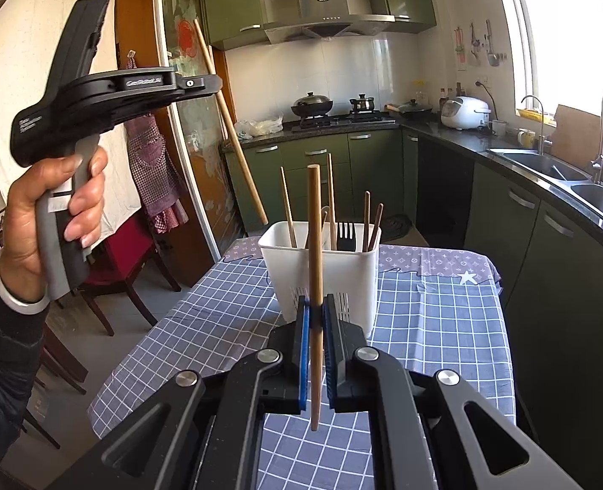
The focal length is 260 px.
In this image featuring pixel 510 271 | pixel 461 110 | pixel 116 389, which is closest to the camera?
pixel 116 389

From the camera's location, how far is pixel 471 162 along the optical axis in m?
0.875

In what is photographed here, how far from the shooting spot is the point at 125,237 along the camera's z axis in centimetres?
117.4

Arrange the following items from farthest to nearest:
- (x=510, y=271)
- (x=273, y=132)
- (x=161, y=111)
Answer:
(x=273, y=132)
(x=161, y=111)
(x=510, y=271)

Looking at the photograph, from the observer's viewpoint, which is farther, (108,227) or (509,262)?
(108,227)

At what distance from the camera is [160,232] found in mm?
1378

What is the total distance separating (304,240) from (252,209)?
5.442 ft

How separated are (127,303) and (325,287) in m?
1.902

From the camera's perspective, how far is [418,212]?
5.294ft

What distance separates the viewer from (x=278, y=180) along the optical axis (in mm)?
1814

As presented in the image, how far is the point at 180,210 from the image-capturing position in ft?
4.399

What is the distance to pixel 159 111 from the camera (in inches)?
40.61

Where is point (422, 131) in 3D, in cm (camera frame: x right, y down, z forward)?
(67.9, -64.3, 126.0)

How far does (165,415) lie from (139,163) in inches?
54.75

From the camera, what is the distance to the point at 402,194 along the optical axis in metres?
1.879

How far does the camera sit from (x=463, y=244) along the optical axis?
1.079 meters

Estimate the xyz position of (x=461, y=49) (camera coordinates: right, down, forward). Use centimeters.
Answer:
(112.5, -139.8, 119.0)

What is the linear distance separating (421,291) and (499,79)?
157.3 centimetres

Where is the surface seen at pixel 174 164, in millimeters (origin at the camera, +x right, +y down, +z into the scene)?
(-660, -413, 1191)

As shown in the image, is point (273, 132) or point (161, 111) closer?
point (161, 111)

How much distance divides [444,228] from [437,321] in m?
1.122

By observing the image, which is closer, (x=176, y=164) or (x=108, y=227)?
(x=108, y=227)

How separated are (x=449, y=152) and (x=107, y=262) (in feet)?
6.264
